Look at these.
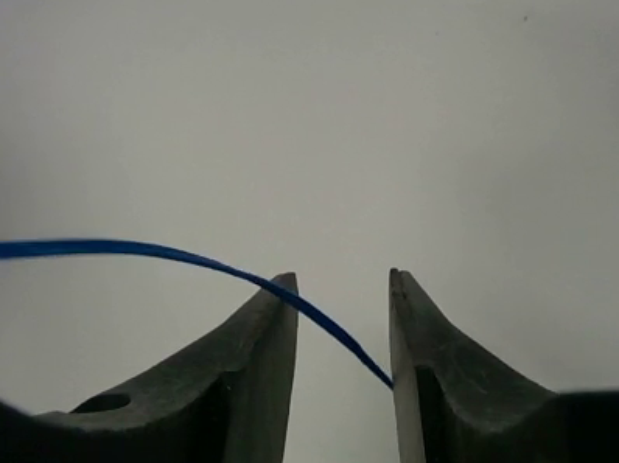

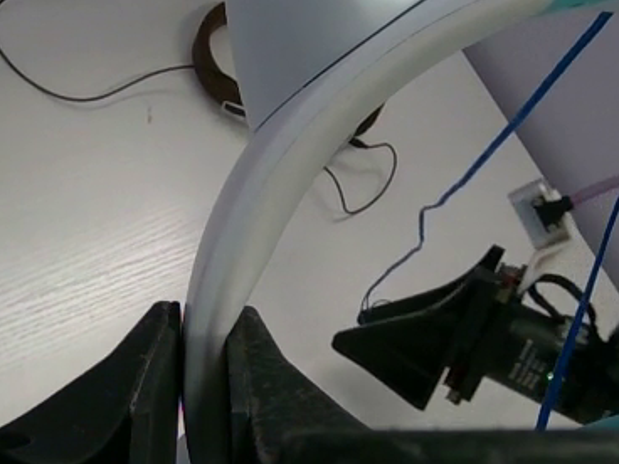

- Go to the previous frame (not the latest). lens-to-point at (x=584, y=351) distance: 0.18 m.
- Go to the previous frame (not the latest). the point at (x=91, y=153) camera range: 0.41 m.
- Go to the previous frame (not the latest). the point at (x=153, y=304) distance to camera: 0.34 m.
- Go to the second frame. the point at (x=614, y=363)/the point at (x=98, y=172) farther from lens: The point at (x=98, y=172).
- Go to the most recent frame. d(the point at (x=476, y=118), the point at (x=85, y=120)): 0.48 m.
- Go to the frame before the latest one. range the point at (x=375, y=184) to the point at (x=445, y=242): 0.04 m.
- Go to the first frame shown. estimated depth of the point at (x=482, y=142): 0.22 m.
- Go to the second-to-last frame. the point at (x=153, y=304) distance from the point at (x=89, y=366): 0.07 m.
